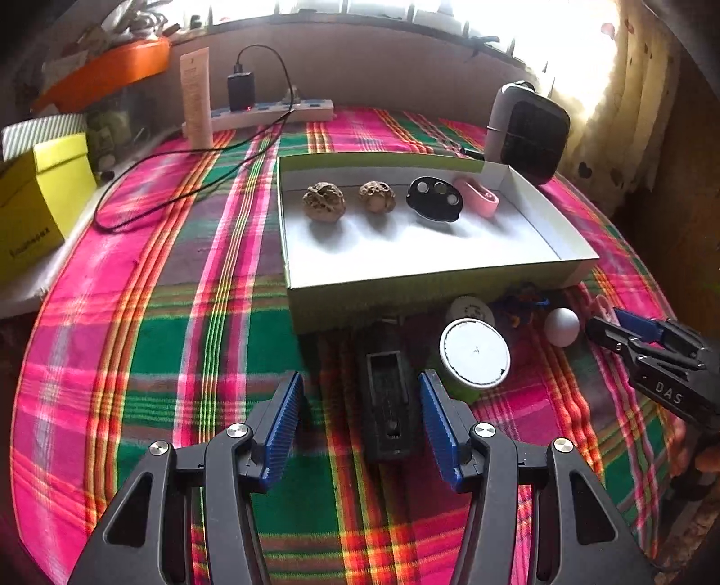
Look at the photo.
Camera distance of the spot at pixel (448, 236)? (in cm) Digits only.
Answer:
20.4
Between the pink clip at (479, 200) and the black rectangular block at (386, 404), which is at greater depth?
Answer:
pink clip
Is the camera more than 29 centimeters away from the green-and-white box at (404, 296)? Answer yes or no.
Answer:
no
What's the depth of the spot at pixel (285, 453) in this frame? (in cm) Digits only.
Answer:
8.3
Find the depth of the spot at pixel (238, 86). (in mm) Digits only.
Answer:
306
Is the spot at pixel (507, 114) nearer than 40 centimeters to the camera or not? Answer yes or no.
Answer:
yes
